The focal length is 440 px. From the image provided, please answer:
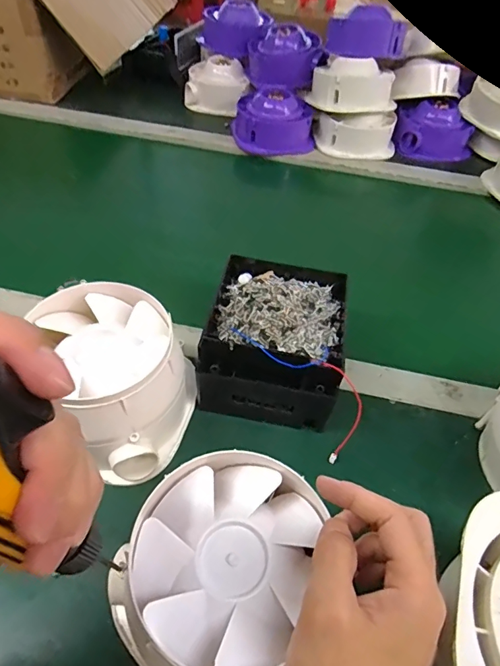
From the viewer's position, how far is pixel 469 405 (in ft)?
1.378

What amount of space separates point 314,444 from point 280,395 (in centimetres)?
5.4

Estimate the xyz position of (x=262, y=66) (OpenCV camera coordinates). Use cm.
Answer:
(2.1, -46.6, 76.4)

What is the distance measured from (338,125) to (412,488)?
59.2cm

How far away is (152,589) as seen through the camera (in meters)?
0.243

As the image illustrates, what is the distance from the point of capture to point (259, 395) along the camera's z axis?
37.0 centimetres

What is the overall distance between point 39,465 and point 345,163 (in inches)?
27.88

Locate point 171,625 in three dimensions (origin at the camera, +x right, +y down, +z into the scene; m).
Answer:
(-0.040, 0.150, 0.224)

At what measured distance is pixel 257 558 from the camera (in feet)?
0.837

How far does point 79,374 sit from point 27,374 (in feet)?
0.702

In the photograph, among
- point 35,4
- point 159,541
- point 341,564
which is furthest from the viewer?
point 35,4

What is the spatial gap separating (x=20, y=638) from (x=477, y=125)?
896 mm

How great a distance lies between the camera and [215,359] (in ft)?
1.179

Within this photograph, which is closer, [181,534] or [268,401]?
[181,534]

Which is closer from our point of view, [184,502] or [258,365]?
[184,502]

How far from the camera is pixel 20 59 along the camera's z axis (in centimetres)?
71.7

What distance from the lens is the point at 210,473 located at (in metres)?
0.272

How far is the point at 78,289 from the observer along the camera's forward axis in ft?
1.163

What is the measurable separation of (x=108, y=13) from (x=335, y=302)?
72.0 centimetres

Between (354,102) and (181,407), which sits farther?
(354,102)

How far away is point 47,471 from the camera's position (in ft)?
0.426

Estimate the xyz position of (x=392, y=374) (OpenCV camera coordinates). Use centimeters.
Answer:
(14.3, 4.1, 44.0)

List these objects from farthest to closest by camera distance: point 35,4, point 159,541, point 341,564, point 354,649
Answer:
point 35,4
point 159,541
point 341,564
point 354,649
